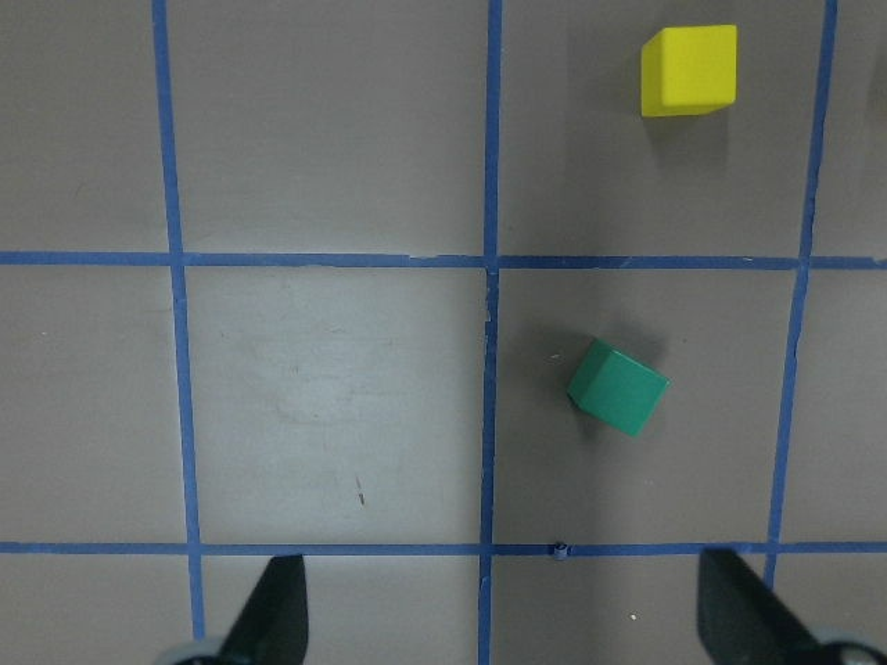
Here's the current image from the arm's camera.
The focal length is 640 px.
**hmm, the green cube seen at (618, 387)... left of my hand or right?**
Right

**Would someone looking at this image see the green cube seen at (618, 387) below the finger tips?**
No

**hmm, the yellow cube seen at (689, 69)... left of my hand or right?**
Right

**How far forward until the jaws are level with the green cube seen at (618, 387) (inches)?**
11.7 in

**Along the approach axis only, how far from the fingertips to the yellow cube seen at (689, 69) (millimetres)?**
287 mm

